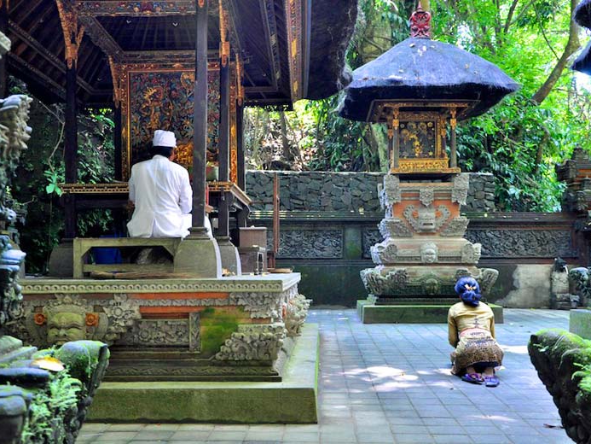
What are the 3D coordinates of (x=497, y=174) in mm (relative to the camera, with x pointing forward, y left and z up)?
(18005, -6090, 1426)

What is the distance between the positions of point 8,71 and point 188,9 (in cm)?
266

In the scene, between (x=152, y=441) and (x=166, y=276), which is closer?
(x=152, y=441)

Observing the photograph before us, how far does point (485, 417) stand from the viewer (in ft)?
15.8

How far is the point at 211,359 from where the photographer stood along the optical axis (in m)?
4.82

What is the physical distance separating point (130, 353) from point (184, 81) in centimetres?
431

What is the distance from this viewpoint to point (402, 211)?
1207 centimetres

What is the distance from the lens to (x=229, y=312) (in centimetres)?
485

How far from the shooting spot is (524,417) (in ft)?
15.9

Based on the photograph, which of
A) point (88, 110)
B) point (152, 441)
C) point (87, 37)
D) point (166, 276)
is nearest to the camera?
point (152, 441)

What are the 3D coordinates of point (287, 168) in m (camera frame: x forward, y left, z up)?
(21.94, 0.28, 1.96)

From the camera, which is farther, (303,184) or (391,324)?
(303,184)

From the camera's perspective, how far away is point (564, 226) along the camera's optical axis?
47.9 feet

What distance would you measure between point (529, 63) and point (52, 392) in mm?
18171

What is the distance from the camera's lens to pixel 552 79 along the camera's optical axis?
16740 mm

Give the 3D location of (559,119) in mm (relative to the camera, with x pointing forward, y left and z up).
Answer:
(21632, -9571, 3690)

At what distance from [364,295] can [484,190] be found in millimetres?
4269

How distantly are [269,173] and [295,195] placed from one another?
85 cm

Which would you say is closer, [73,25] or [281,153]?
[73,25]

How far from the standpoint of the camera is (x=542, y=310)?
1400cm

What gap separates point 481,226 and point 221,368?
36.8 feet

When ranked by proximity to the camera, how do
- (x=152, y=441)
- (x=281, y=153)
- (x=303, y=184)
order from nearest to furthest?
1. (x=152, y=441)
2. (x=303, y=184)
3. (x=281, y=153)

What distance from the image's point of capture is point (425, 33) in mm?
13111
